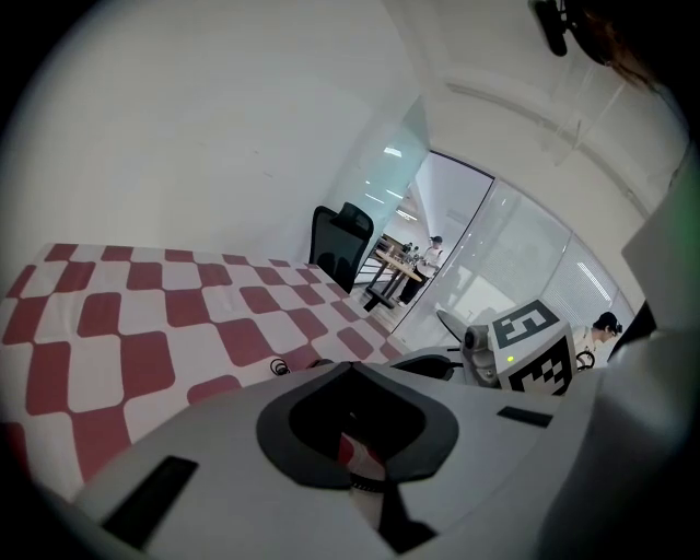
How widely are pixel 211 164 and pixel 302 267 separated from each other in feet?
2.227

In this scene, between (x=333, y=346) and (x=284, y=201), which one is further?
(x=284, y=201)

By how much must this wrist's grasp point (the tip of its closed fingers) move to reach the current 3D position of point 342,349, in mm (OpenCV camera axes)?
(-20, 83, 206)

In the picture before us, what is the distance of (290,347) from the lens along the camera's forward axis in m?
0.255

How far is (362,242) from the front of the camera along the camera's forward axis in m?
1.256

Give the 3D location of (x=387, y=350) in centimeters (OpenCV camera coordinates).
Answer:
(9.7, 17.4, 39.1)

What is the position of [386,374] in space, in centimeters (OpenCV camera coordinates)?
(2.2, 5.4, 8.8)

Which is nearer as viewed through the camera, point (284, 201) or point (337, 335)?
point (337, 335)

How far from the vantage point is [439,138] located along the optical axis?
1529mm

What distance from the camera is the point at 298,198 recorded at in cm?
101.8

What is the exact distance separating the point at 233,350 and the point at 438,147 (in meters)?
2.561

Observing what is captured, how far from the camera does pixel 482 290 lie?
1563 millimetres

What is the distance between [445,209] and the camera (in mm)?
2249

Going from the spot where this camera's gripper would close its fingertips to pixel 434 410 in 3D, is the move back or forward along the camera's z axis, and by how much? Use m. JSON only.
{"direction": "back", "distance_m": 0.064}

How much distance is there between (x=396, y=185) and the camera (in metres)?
1.678

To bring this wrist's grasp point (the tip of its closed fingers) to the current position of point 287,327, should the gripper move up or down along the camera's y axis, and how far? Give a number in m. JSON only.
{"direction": "down", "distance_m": 0.032}

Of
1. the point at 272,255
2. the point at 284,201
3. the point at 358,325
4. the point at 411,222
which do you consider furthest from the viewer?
the point at 411,222

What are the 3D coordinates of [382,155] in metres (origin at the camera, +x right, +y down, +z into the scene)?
(0.299, -1.138, 1.269)

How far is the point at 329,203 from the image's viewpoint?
124.4cm

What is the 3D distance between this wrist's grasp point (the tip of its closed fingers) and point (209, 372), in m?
0.188

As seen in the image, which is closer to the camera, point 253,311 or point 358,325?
point 253,311

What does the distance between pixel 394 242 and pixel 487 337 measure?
3228 millimetres

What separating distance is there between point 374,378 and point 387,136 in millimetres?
1730

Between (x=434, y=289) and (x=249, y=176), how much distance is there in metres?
1.994

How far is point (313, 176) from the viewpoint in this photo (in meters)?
0.992

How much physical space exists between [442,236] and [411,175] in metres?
1.261

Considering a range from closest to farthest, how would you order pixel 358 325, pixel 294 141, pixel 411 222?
1. pixel 358 325
2. pixel 294 141
3. pixel 411 222
